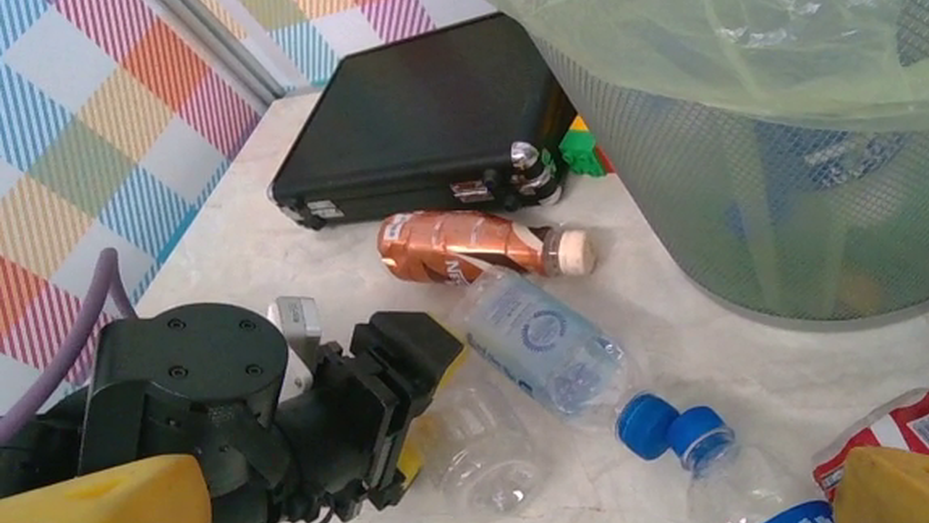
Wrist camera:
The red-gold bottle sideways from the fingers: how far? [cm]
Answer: left by 5.4
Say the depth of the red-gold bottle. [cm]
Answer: 46.6
